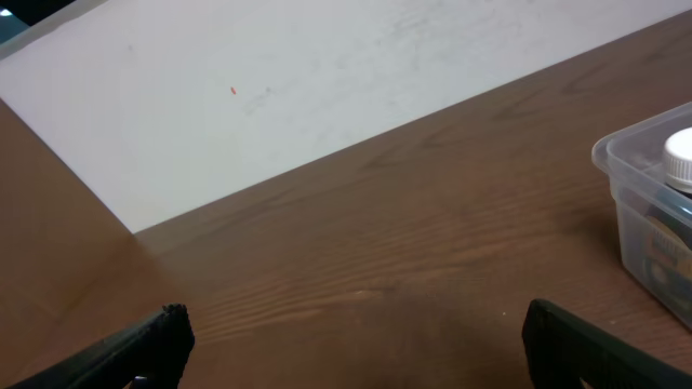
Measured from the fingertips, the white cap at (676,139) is 18.7 centimetres away.
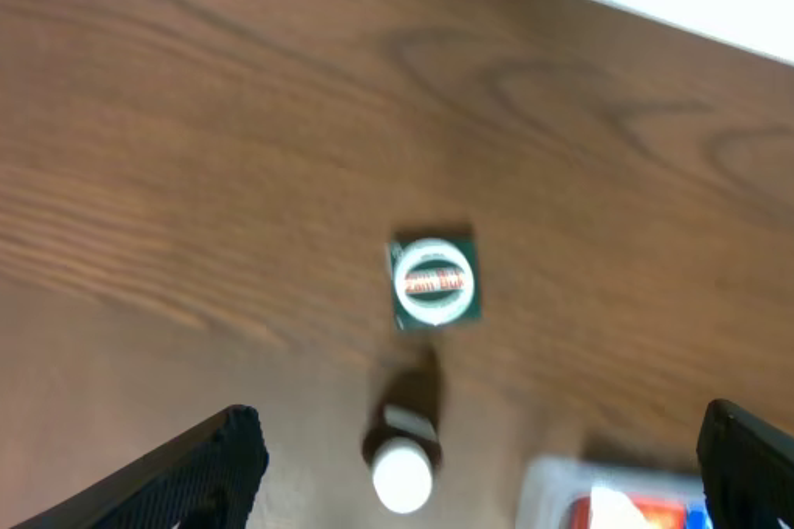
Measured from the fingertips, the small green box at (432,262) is 28.0 centimetres away.
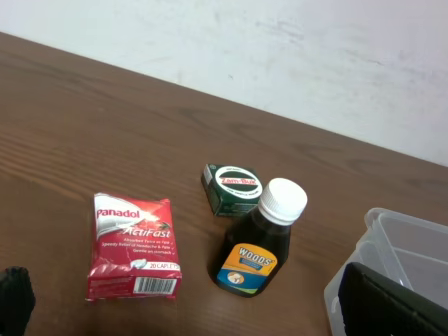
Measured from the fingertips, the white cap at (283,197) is 14.8 centimetres away.
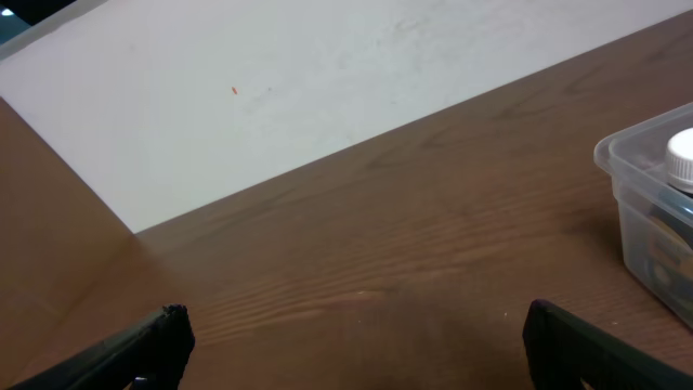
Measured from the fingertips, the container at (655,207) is 18.8 centimetres away.
